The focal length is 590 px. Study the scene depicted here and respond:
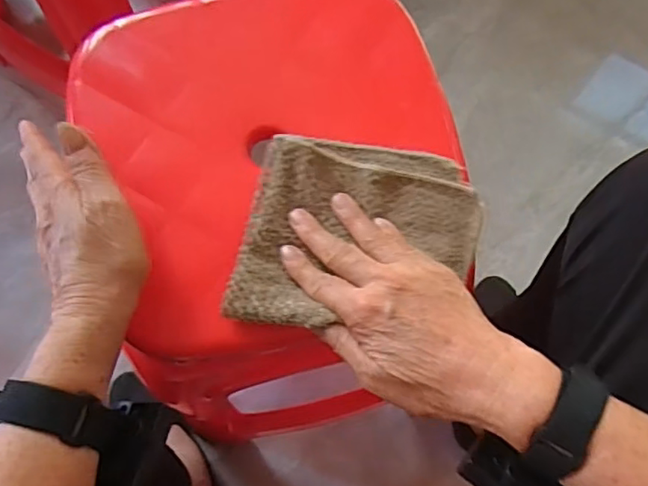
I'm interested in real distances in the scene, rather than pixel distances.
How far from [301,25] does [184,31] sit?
92mm

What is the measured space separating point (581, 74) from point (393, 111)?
2.204ft

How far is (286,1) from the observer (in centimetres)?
48.6

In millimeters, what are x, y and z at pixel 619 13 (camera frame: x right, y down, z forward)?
(516, -401, 1013)

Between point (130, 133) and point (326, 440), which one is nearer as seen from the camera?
point (130, 133)

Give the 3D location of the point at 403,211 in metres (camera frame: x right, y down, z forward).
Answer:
(0.058, -0.023, 0.420)

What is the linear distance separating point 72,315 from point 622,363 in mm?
348

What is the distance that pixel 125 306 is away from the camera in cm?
36.4

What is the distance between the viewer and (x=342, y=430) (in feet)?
2.678

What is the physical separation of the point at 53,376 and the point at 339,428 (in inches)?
21.59

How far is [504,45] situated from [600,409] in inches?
32.80

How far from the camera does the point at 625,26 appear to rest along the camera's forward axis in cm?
100.4

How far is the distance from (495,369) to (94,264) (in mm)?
241

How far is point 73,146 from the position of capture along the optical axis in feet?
1.268

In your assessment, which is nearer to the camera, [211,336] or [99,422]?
[99,422]

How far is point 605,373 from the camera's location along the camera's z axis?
385 millimetres

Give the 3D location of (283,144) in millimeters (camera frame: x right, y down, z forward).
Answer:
(-29, -71, 430)

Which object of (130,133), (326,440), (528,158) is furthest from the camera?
(528,158)

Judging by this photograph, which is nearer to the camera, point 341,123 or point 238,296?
point 238,296

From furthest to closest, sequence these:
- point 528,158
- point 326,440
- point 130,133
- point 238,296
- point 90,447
point 528,158 > point 326,440 > point 130,133 > point 238,296 > point 90,447

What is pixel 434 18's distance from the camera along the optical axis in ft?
3.318

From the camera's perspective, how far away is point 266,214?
0.415m

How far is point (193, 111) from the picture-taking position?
1.515 feet
